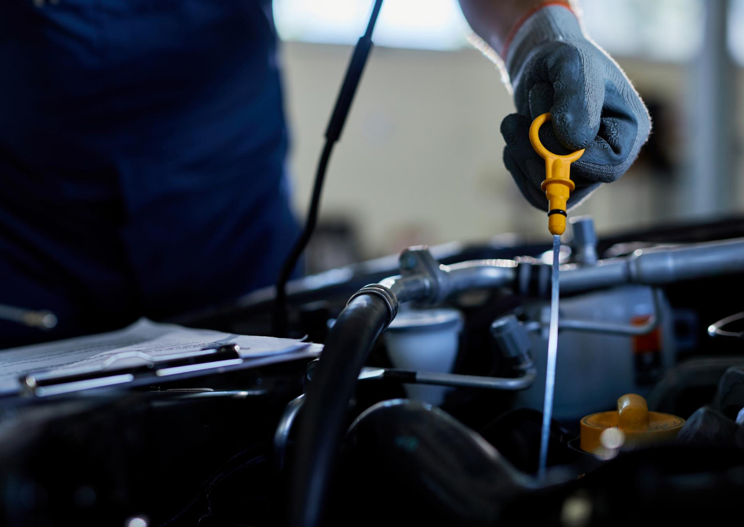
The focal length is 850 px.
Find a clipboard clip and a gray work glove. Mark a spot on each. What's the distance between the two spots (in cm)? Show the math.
Clipboard clip: at (128, 373), depth ~ 50.0 cm
Gray work glove: at (571, 106), depth ~ 62.8 cm
Difference across the image ~ 34.1 cm
Depth difference = 62.8 - 50.0 = 12.8 cm
Straight-line distance = sqrt(difference across the image**2 + depth difference**2) = sqrt(34.1**2 + 12.8**2) = 36.4 cm
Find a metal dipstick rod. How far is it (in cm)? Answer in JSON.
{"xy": [557, 229], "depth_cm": 60.7}
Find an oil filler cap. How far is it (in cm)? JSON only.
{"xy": [628, 426], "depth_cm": 55.7}
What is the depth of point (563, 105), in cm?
63.0
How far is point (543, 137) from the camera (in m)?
0.656
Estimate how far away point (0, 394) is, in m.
0.470
